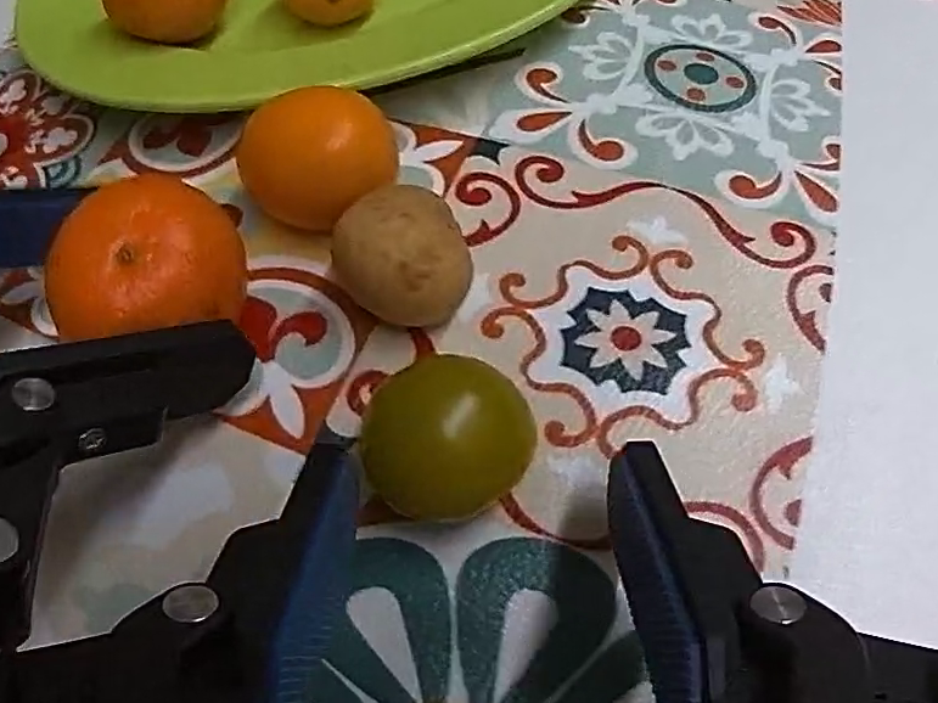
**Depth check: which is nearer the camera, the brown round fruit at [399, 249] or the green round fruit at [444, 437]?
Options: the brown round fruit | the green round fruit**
the green round fruit

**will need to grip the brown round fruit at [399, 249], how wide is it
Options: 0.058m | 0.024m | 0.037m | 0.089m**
0.024m

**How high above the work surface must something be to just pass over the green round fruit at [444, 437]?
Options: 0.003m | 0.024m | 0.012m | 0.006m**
0.024m

